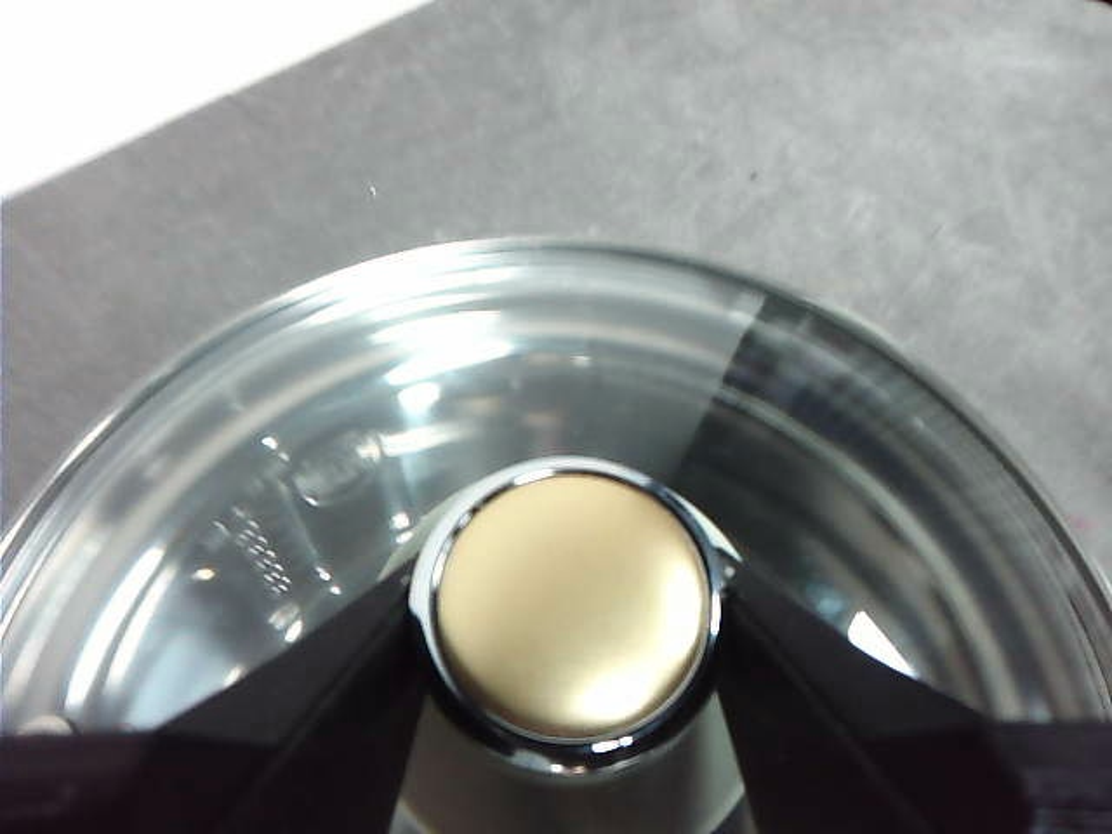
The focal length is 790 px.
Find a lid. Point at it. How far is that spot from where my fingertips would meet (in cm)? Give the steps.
Where the fingertips would meet: pixel (568, 577), depth ≈ 13.3 cm
Lid: pixel (275, 473), depth ≈ 20.1 cm
Forward = object depth − fingertip depth = 20.1 − 13.3 = 6.8 cm
Right of the fingertips ≈ -7.4 cm
Down from the fingertips ≈ -1.3 cm
Total distance = √(forward² + right² + down²) = √(6.8² + (-7.4)² + (-1.3)²) = 10.1 cm
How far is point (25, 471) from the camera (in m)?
0.358
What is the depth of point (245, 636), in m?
0.192
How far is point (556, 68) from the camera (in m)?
0.552
